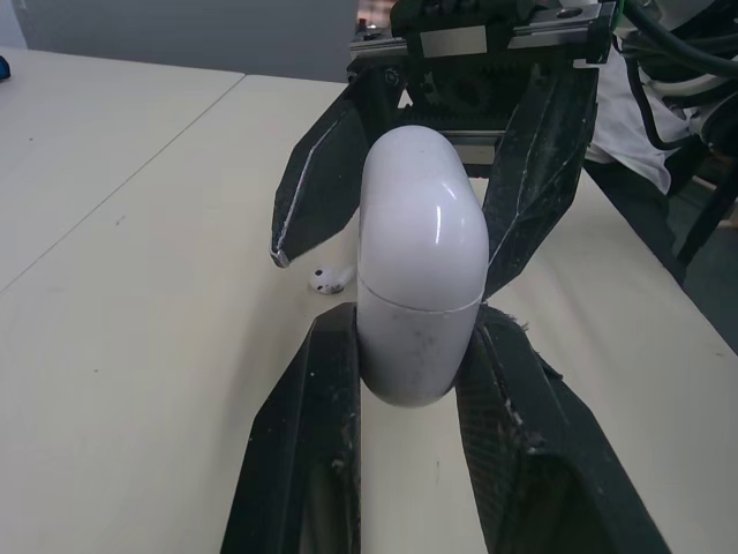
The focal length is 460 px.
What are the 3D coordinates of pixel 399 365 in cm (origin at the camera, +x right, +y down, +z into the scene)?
(0.5, 1.4, 7.5)

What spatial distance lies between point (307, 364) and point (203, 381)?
0.15 metres

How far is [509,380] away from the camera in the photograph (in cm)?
6.5

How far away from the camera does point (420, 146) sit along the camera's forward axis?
8.0 centimetres

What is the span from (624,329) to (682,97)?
13.8 cm

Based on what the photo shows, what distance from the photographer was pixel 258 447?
0.200ft

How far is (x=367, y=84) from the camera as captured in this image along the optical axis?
0.447 ft

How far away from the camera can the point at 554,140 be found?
0.09m

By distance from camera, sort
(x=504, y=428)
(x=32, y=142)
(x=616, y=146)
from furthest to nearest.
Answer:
(x=616, y=146)
(x=32, y=142)
(x=504, y=428)

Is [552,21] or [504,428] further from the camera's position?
[552,21]

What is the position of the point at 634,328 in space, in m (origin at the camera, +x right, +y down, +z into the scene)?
(0.151, 0.028, 0.257)

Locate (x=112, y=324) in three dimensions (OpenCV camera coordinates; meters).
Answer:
(-0.127, 0.023, 0.225)

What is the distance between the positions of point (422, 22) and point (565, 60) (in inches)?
1.56

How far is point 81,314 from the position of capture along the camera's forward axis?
0.753 feet

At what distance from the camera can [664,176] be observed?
2.989 feet

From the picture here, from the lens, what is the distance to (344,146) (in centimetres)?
12.5

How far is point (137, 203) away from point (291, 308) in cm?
15.5

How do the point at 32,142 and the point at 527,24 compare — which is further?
the point at 32,142

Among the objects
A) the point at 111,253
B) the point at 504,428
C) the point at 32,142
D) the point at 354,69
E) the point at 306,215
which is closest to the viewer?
the point at 504,428

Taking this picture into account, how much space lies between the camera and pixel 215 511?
160mm

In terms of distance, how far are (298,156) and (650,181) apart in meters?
1.01

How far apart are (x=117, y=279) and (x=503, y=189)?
234mm

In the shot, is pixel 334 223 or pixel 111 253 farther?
pixel 111 253
